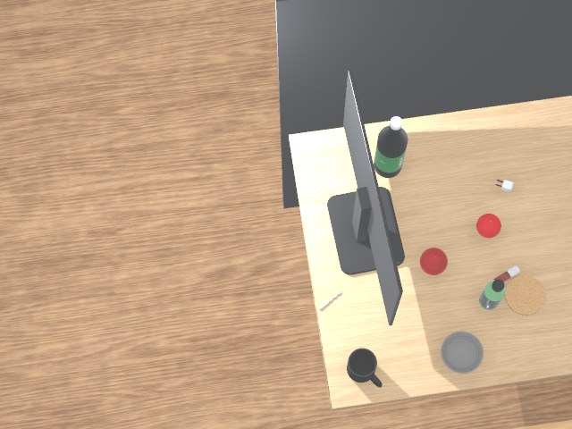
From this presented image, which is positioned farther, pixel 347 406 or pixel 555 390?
pixel 555 390

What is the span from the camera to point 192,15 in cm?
449.9

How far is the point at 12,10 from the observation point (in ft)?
14.807

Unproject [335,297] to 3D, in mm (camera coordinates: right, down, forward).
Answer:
(128, 213, 3204)

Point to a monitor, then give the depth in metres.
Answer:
[367, 215], 3.043 metres

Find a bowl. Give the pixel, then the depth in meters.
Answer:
(462, 352), 3.157 meters

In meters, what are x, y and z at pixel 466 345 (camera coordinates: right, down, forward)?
(0.458, 0.333, 3.162)

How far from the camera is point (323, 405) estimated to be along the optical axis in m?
4.061

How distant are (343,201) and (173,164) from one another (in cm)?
118.6

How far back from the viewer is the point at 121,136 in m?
4.358

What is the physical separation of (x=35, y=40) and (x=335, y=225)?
5.659ft

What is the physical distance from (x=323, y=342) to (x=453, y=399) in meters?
1.035

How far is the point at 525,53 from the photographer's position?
3.310 m

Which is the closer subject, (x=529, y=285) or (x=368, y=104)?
(x=529, y=285)

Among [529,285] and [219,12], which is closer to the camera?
[529,285]

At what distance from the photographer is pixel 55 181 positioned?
14.135 ft

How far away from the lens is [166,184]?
4.301m

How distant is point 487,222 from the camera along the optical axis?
320.5 centimetres

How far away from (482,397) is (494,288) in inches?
43.44
